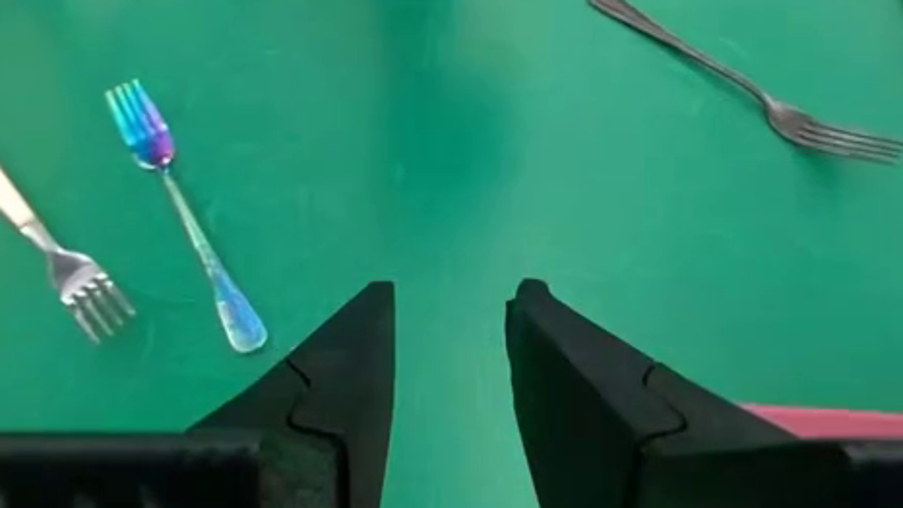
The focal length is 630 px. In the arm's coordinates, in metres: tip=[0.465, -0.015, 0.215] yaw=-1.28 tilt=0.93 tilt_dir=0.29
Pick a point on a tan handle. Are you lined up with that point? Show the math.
Tan handle: pixel (18, 210)
Going straight down, the gripper lands at: (417, 497)
Offset right in the image ≈ -0.220 m
Offset up in the image ≈ 0.142 m
Image right, in the arm's axes = (cos(yaw), sin(yaw)) = (cos(-1.28), sin(-1.28)) = (0.287, -0.958)
Image up, in the arm's axes = (-sin(yaw), cos(yaw)) = (0.958, 0.287)
Move = offset right × image right + offset up × image up = -0.220 × (0.287, -0.958) + 0.142 × (0.958, 0.287) = (0.073, 0.252) m
Goal = tip + move = (0.465, -0.015) + (0.073, 0.252) = (0.538, 0.237) m
Length of the move = √(0.073² + 0.252²) = 0.262 m
Lined up (within 0.02 m)? 0.262 ≥ 0.02, so no
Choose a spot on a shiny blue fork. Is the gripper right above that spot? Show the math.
Shiny blue fork: pixel (181, 210)
Going straight down, the gripper lands at: (417, 497)
Offset right in the image ≈ -0.131 m
Offset up in the image ≈ 0.146 m
Image right, in the arm's axes = (cos(yaw), sin(yaw)) = (cos(-1.28), sin(-1.28)) = (0.287, -0.958)
Image up, in the arm's axes = (-sin(yaw), cos(yaw)) = (0.958, 0.287)
Move = offset right × image right + offset up × image up = -0.131 × (0.287, -0.958) + 0.146 × (0.958, 0.287) = (0.102, 0.167) m
Goal = tip + move = (0.465, -0.015) + (0.102, 0.167) = (0.567, 0.152) m
Length of the move = √(0.102² + 0.167²) = 0.196 m
Lined up (within 0.02 m)? 0.196 ≥ 0.02, so no
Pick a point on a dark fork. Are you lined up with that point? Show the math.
Dark fork: pixel (743, 82)
Going straight down, the gripper lands at: (417, 497)
Offset right in the image ≈ 0.211 m
Offset up in the image ≈ 0.240 m
Image right, in the arm's axes = (cos(yaw), sin(yaw)) = (cos(-1.28), sin(-1.28)) = (0.287, -0.958)
Image up, in the arm's axes = (-sin(yaw), cos(yaw)) = (0.958, 0.287)
Move = offset right × image right + offset up × image up = 0.211 × (0.287, -0.958) + 0.240 × (0.958, 0.287) = (0.290, -0.133) m
Goal = tip + move = (0.465, -0.015) + (0.290, -0.133) = (0.755, -0.148) m
Length of the move = √(0.290² + (-0.133)²) = 0.319 m
Lined up (within 0.02 m)? 0.319 ≥ 0.02, so no
